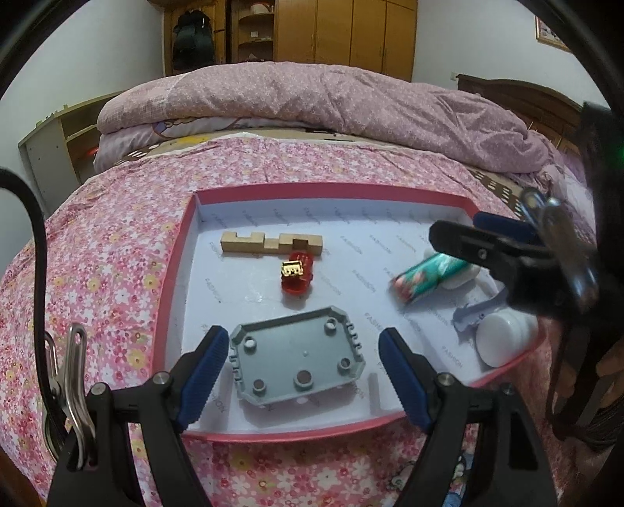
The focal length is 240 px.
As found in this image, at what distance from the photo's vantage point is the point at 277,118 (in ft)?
1.752

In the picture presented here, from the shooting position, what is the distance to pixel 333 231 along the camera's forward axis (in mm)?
199

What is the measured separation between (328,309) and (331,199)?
10.9 centimetres

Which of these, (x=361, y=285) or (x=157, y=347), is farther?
(x=361, y=285)

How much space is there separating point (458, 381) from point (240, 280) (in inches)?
5.63

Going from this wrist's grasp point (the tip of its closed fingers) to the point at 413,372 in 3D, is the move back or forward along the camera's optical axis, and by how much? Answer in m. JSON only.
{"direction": "back", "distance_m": 0.054}

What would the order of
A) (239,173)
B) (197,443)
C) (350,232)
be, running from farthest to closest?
(239,173) > (350,232) > (197,443)

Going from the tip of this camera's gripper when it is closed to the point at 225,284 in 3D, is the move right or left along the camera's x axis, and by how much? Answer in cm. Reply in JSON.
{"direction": "left", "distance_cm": 5.3}

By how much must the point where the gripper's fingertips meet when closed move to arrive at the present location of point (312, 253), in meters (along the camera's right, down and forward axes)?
(0.008, -0.044, 0.048)

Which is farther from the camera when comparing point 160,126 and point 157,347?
point 160,126

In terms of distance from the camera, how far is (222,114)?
0.507 meters

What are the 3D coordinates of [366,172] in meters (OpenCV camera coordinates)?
(0.091, -0.134, 0.315)

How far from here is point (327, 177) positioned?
0.943 feet

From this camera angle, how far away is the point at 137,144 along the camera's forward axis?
0.496m

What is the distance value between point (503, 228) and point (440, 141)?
0.509 m

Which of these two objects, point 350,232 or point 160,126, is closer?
point 350,232

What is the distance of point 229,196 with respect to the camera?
0.185 metres

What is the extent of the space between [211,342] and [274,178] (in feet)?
0.734

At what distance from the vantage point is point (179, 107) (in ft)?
1.521

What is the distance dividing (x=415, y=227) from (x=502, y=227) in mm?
89

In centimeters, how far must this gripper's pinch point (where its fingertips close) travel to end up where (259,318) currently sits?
3.2

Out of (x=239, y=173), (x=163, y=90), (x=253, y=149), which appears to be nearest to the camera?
(x=239, y=173)

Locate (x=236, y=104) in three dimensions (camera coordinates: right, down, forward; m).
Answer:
(-0.165, -0.408, 0.486)

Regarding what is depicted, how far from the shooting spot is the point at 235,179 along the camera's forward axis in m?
0.275

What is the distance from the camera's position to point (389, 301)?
0.531 ft

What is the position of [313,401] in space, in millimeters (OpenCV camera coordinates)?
(7, 76, 119)

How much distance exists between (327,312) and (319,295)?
0.093 ft
